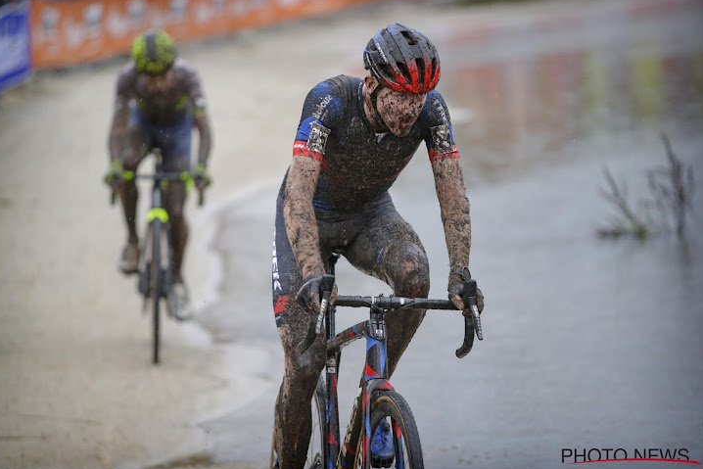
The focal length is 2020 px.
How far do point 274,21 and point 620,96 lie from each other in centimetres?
2108

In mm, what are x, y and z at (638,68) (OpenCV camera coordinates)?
(5262, -3048, 37076)

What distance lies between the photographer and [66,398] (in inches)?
522

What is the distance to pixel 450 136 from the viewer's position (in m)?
8.51

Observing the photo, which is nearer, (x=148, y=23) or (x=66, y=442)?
(x=66, y=442)

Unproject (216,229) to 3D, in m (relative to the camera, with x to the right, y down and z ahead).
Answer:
(-1.45, -0.05, 21.75)

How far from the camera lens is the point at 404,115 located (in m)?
8.02

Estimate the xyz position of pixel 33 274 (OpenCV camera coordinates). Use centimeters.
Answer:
(-309, 39, 1968)

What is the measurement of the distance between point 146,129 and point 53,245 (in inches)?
237

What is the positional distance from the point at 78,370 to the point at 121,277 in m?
5.06

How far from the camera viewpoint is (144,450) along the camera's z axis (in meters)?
11.5

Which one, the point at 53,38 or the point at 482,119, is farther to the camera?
the point at 53,38

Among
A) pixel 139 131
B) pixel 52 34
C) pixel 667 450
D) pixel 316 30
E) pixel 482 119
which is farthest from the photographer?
pixel 316 30

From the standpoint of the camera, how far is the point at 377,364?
7762mm

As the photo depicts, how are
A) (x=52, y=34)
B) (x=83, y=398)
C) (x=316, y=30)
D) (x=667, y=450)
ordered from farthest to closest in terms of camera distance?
1. (x=316, y=30)
2. (x=52, y=34)
3. (x=83, y=398)
4. (x=667, y=450)

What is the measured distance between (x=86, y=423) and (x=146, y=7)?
110ft

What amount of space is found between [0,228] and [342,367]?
33.2 ft

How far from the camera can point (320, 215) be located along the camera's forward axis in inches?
360

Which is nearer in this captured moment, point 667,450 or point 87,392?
point 667,450

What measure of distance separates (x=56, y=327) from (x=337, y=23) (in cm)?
3771

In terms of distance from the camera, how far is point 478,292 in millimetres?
7498

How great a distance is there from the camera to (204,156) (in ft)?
51.5

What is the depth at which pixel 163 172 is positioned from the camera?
16.0 meters
